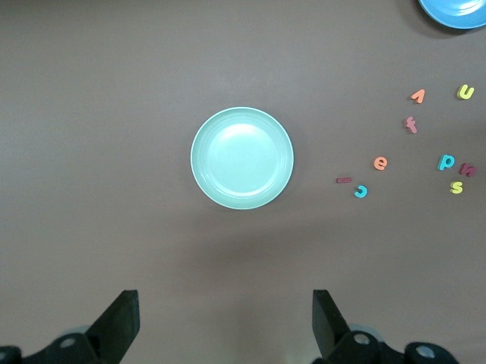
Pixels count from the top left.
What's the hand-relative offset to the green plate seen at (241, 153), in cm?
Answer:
0.3 cm to the right / 8.8 cm up / 42.7 cm forward.
